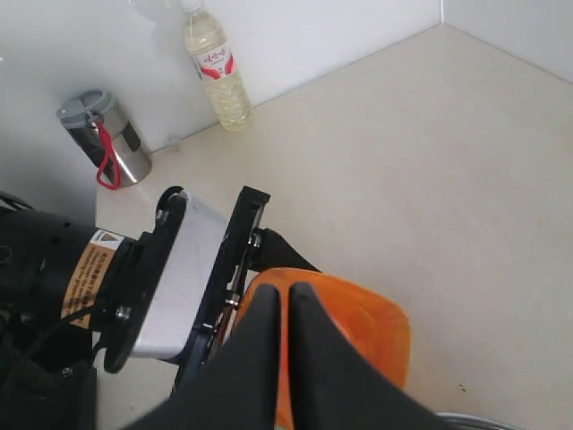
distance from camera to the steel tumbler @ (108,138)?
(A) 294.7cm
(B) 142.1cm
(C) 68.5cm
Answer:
(C)
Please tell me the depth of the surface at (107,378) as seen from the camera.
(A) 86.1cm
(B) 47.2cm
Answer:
(B)
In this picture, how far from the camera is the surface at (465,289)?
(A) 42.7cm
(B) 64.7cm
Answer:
(A)
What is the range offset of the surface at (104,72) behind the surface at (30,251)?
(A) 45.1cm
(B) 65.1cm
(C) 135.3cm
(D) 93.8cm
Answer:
(A)
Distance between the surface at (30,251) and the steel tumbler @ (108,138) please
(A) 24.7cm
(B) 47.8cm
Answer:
(B)
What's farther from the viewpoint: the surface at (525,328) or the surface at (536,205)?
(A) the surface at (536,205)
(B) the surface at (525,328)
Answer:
(A)
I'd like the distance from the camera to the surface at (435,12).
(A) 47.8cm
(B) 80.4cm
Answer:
(B)
